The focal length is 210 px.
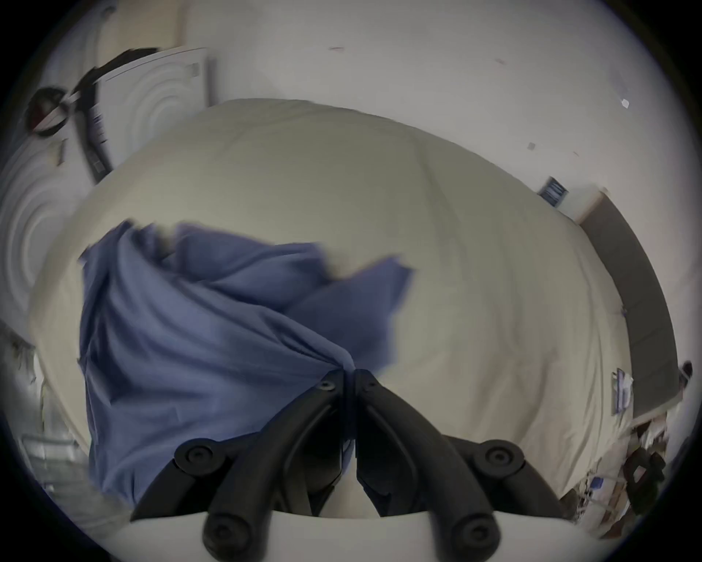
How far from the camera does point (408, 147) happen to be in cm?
49.0

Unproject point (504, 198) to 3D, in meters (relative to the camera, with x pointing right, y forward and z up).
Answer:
(0.337, 0.352, 0.184)

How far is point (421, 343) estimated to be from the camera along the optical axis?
7.87 inches

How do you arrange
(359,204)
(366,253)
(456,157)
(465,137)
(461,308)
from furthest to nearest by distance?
(465,137)
(456,157)
(359,204)
(366,253)
(461,308)

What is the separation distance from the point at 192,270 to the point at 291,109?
911mm

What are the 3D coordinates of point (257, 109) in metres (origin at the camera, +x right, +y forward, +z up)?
(-0.453, 0.709, 0.832)

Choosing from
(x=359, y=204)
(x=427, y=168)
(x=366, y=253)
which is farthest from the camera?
(x=427, y=168)

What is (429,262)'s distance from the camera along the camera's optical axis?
0.254m

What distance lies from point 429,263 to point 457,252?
5.1cm

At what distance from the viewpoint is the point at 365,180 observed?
368 millimetres

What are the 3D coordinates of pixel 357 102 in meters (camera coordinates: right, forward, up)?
(0.028, 0.685, 0.779)

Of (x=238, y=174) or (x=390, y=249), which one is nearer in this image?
(x=390, y=249)

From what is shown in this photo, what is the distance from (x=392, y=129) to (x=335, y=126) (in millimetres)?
214

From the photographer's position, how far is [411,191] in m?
0.345

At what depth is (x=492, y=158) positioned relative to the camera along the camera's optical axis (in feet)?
1.746

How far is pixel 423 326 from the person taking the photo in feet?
0.684

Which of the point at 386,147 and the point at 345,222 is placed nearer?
the point at 345,222

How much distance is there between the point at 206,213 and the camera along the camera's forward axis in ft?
1.102

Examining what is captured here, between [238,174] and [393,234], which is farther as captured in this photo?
[238,174]

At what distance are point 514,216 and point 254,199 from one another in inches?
20.14

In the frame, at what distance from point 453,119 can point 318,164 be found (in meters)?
0.721

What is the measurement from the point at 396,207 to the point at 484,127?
0.840 meters

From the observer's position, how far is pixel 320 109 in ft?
2.295
